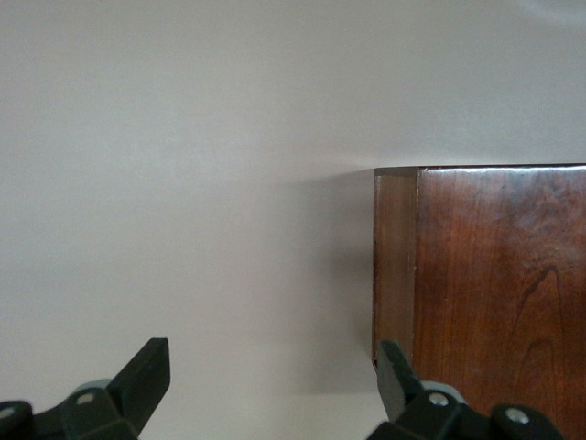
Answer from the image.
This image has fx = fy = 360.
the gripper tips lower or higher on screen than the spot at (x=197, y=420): higher
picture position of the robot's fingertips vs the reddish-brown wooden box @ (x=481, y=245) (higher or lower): lower
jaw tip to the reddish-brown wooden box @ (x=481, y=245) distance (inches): 12.7
